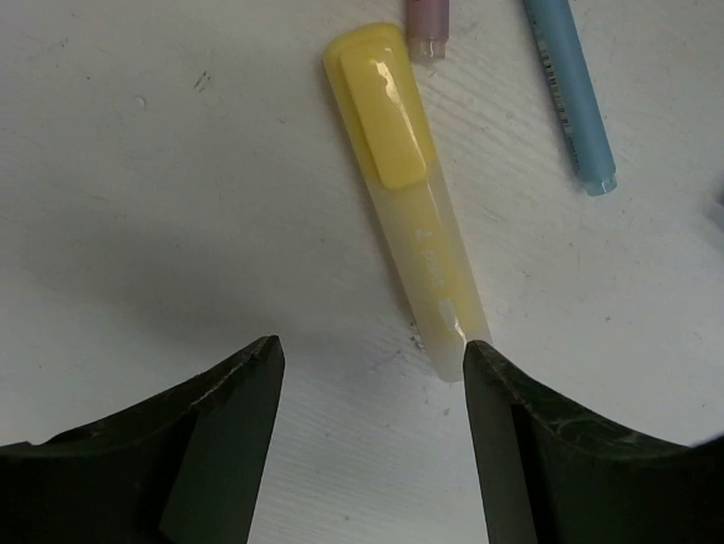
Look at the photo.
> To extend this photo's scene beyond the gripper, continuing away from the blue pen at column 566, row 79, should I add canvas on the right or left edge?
Left.
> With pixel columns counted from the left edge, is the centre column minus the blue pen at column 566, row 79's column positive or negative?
Negative.
